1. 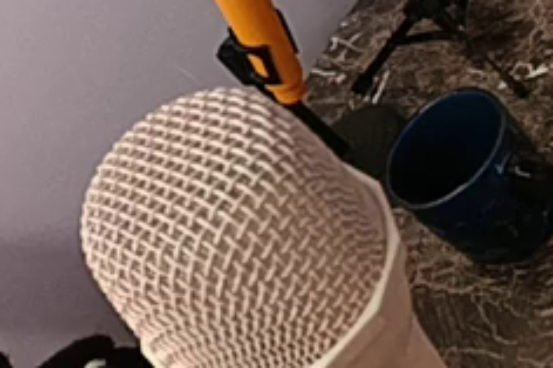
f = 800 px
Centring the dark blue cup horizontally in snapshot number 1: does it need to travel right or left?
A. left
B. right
A
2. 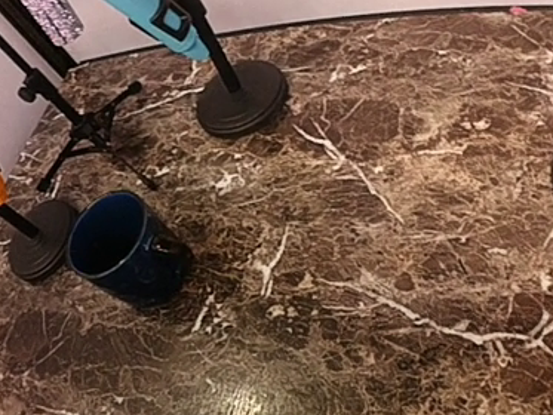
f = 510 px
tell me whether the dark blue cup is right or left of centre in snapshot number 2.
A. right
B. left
B
